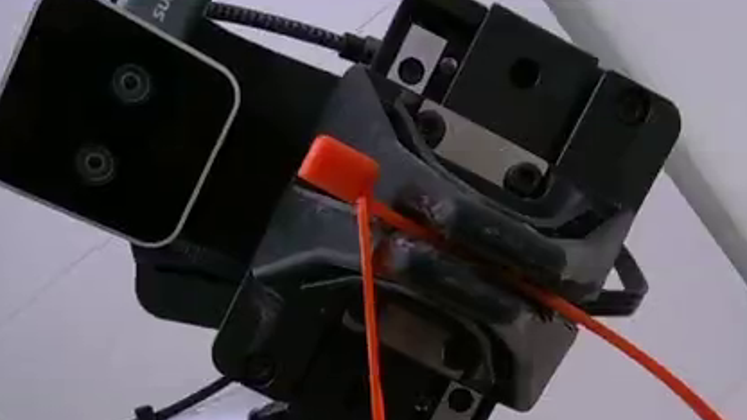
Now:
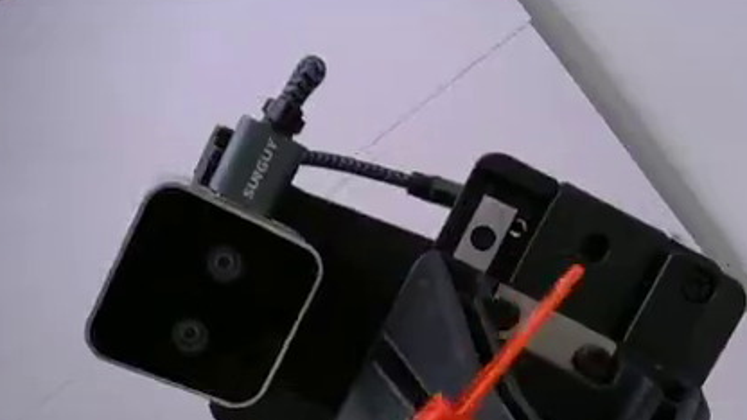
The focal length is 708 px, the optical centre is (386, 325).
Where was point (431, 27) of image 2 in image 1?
out of view
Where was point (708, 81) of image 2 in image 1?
out of view
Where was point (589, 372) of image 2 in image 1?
moved
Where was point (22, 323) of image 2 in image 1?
out of view
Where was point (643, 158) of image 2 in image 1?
hidden
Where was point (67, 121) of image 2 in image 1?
out of view
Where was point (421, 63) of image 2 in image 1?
out of view
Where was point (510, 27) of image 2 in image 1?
out of view
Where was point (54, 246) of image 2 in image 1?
out of view
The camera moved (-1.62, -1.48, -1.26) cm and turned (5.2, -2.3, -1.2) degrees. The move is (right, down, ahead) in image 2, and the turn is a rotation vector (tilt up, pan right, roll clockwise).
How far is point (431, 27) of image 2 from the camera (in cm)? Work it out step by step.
Match in image 1: out of view, so can't triangulate
Depth ≈ 79.6 cm
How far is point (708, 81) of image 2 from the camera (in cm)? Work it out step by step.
Match in image 1: out of view, so can't triangulate
Depth ≈ 66.3 cm
